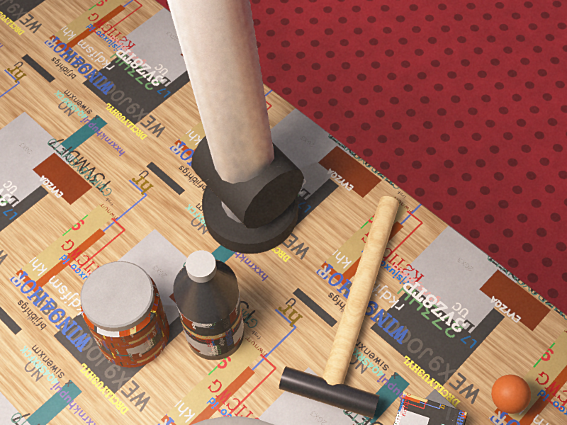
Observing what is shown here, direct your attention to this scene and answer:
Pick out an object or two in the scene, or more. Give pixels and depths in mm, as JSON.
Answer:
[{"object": "ball", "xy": [511, 394], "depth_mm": 975}, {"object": "jar", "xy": [125, 314], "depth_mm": 943}]

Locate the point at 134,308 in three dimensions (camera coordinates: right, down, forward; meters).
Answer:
(-0.157, 0.101, 0.946)

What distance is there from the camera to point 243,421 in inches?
39.02

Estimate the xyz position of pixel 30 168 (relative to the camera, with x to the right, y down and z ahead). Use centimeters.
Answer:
(-33.2, -5.7, 117.7)

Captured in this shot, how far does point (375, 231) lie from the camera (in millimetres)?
1095

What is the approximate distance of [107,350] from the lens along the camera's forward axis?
3.283 ft

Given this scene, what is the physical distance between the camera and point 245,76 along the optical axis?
0.84 meters

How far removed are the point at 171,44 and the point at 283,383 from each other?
1.755ft

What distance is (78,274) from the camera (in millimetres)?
1099

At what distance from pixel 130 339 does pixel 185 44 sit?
1.112ft

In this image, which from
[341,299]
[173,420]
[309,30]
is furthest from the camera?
[309,30]

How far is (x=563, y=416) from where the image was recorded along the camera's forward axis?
100.3 centimetres

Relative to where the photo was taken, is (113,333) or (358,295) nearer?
(113,333)

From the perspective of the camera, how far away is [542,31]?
7.535ft

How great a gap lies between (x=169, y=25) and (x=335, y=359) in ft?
1.85

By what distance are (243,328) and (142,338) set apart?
126 millimetres

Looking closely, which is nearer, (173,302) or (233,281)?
(233,281)

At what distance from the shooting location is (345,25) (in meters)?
2.32
